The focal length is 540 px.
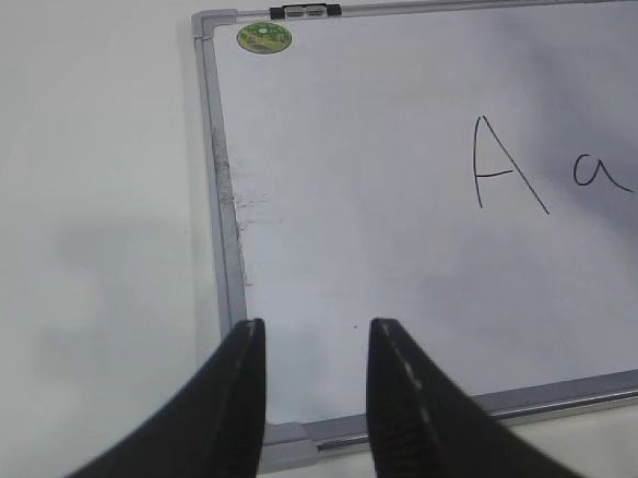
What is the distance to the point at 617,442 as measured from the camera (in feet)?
1.030

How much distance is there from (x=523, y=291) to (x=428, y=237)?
72mm

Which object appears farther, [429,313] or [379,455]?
[429,313]

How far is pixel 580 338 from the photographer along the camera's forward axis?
0.346 metres

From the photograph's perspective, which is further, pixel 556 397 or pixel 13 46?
pixel 13 46

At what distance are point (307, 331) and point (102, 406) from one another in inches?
4.91

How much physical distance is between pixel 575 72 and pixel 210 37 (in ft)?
1.154

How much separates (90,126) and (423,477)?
43.9 cm

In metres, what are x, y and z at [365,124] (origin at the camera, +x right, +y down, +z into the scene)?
(0.040, -0.098, 0.456)

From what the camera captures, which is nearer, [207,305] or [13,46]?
[207,305]

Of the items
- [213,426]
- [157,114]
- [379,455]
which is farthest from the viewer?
[157,114]

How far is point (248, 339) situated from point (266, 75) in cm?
42.3

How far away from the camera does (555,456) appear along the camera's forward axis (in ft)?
1.008

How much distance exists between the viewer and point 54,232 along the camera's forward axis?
0.375m

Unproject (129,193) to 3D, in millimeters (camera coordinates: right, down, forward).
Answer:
(-142, -34, 400)

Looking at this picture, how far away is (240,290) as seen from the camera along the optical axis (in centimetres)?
35.3

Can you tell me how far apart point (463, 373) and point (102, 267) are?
0.793 ft

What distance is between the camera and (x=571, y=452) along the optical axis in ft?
1.014

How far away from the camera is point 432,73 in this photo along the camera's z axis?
0.503 metres

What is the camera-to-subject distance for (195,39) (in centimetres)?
51.6

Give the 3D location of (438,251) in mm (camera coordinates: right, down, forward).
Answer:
(84, 9, 381)

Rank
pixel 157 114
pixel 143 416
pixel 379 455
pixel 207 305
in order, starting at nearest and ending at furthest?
pixel 379 455 < pixel 143 416 < pixel 207 305 < pixel 157 114

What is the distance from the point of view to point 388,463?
0.326 ft
